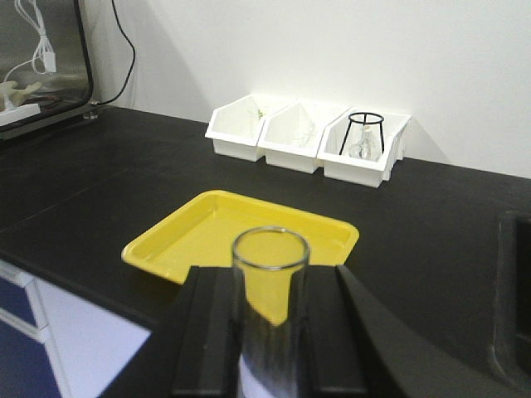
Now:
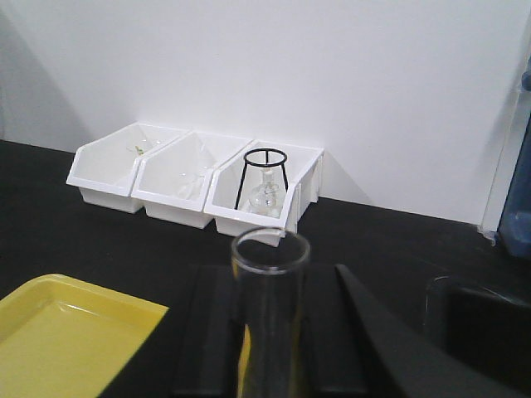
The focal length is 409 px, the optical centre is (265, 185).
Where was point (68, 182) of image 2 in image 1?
[207, 135]
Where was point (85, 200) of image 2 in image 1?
[215, 151]
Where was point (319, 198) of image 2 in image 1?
[404, 157]
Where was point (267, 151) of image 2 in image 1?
[365, 114]
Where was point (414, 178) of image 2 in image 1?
[488, 140]
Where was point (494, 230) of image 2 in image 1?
out of view
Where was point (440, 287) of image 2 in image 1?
[510, 217]
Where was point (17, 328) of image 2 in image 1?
[198, 222]
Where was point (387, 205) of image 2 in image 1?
[462, 164]
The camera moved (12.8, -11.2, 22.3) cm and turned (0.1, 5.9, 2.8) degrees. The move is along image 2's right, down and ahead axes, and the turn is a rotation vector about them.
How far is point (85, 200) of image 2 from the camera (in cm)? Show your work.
Match in image 1: (215, 151)
Lens distortion: small
Corrected for the turn = (215, 151) rotated by (-0.1, -5.9, -2.8) degrees = (170, 155)
Disparity in x = 170 - 85 = 85 px
Pixels from centre = 170 - 265 = -95 px
Depth = (focal length * move right - pixels from centre * move ahead) / disparity = (409 * 12.8 - (-95) * 22.3) / 85 = (5235.2 - (-2118.5)) / 85 = 7353.7 / 85 = 86.5 cm
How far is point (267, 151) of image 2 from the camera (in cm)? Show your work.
Match in image 1: (365, 114)
Lens distortion: small
Corrected for the turn = (365, 114) rotated by (-0.1, -5.9, -2.8) degrees = (318, 112)
Disparity in x = 318 - 267 = 51 px
Pixels from centre = 318 - 265 = 53 px
Depth = (focal length * move right - pixels from centre * move ahead) / disparity = (409 * 12.8 - 53 * 22.3) / 51 = (5235.2 - 1181.9) / 51 = 4053.3 / 51 = 79.5 cm
